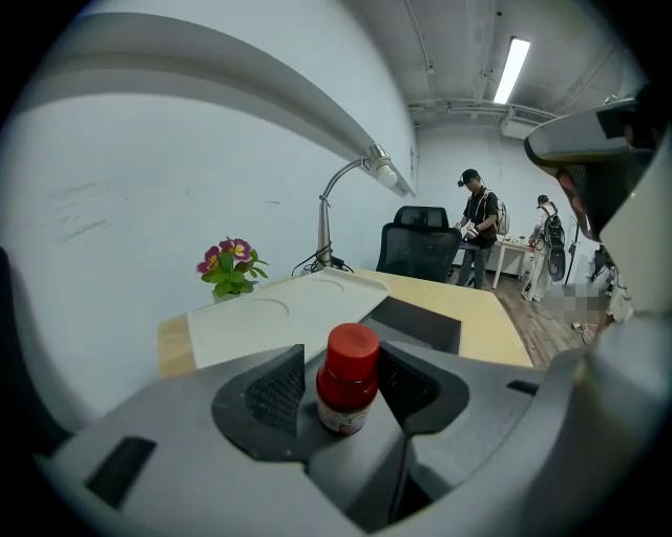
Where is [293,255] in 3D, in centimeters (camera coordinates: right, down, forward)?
(-21.8, -5.7, 76.9)

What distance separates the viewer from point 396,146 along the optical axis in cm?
148.6

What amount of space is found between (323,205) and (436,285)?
1.373 feet

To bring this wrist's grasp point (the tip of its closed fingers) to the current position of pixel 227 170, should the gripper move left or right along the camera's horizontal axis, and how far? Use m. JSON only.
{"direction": "left", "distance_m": 0.380}

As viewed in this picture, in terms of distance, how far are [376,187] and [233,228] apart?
1489 mm

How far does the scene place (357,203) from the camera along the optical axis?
49.34 inches

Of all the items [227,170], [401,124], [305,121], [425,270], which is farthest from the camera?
[401,124]

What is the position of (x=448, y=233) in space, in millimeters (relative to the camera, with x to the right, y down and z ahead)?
(707, -213, 878)

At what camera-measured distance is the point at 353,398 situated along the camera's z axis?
74 millimetres

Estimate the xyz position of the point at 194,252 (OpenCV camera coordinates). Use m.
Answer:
(-0.448, -0.046, 0.399)

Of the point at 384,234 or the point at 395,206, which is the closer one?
the point at 384,234

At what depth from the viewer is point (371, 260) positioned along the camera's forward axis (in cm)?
173.2

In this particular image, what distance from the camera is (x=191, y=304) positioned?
0.407 meters

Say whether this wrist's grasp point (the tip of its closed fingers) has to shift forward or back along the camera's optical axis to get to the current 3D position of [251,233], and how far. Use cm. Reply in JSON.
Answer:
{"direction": "forward", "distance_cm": 45.2}

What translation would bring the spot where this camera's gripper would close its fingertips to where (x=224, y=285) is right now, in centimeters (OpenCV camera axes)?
(-17.9, -2.4, 9.9)

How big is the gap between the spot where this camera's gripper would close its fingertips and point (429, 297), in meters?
0.350

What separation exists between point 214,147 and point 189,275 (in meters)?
0.422

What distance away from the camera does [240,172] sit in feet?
1.534

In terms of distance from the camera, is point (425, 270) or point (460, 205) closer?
point (425, 270)

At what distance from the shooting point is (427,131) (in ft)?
8.787

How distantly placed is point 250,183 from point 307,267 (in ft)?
1.276

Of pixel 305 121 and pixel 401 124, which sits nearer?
pixel 305 121

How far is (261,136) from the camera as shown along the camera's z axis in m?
0.488

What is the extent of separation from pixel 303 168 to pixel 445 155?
3.776 meters

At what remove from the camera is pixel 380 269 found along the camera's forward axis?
1070mm

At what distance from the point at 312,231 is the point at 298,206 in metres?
0.163

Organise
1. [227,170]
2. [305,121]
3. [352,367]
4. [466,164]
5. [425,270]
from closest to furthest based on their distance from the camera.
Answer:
[352,367]
[227,170]
[305,121]
[425,270]
[466,164]
